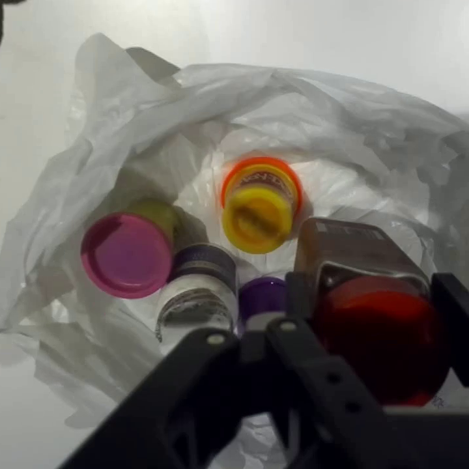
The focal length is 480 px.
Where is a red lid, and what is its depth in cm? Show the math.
Location: (379, 327)
Edges: (338, 286), (440, 387)
Span in the image = sqrt((440 - 338)^2 + (387 - 286)^2) = 144 px
Physical span: about 4.3 cm
Depth = focal length * physical span / span in the image = 480 * 4.3 / 144 = 14.3 cm
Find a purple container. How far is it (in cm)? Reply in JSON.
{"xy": [264, 290], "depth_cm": 31.4}
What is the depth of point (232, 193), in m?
0.263
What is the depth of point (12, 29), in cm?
27.6
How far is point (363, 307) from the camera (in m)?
0.142
